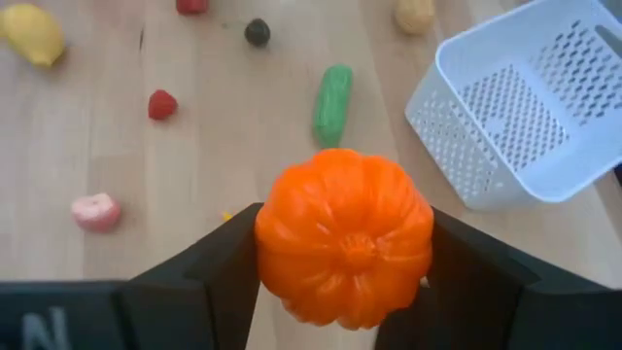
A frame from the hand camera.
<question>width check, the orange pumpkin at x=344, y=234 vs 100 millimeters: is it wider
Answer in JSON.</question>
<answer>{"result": false}</answer>
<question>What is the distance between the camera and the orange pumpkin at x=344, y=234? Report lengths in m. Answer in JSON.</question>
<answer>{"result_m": 0.085}</answer>
